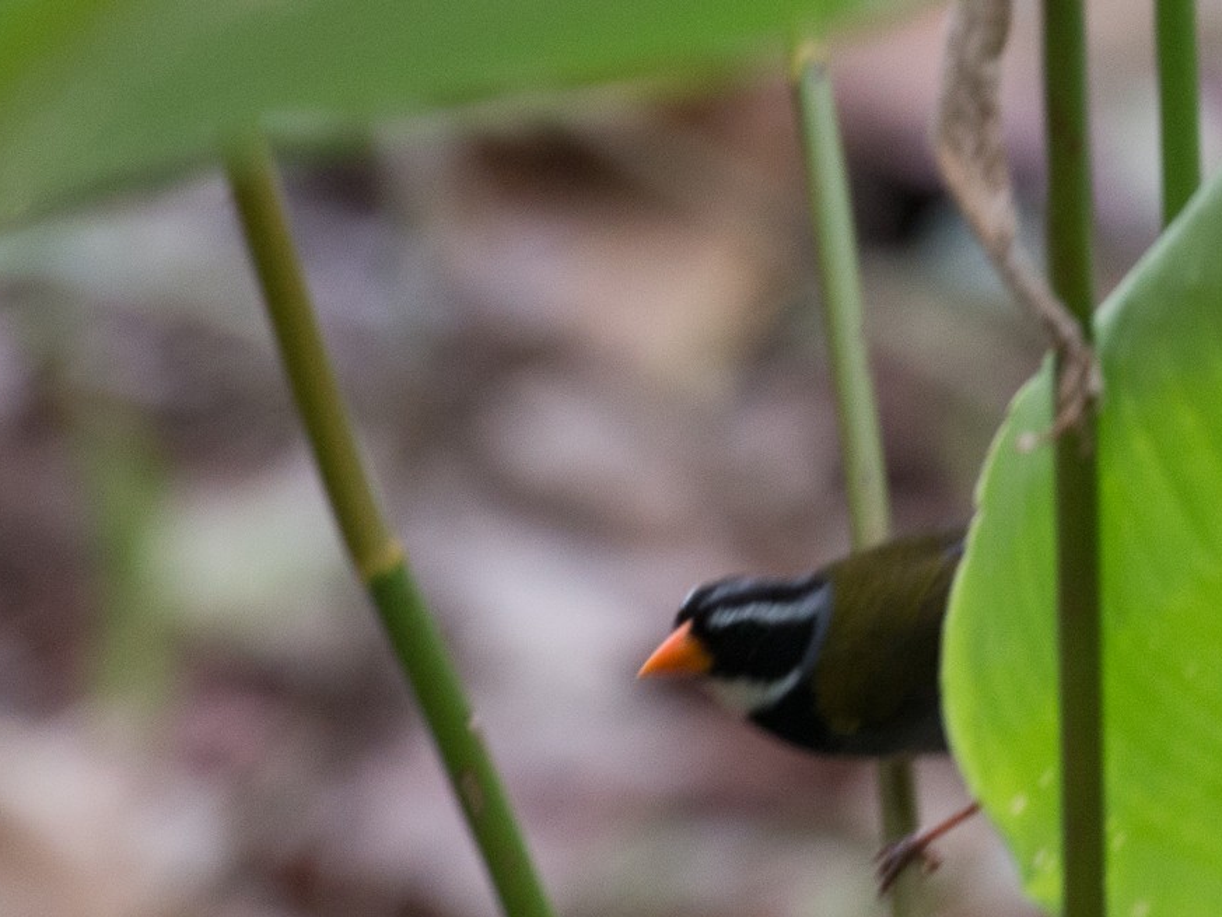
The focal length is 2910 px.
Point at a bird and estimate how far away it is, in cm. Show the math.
Pixel: (832, 655)
Edge pixels: (678, 612), (937, 689)
Size in pixels = √((937 − 678)² + (689 − 612)²) = 270 px
True size ≈ 4.9 cm
Distance = focal length × true size ÷ size in pixels = 2910 × 4.9 ÷ 270 = 52.8 cm
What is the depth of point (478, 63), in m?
0.237
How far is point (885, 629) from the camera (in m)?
0.525
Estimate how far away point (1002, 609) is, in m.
0.335
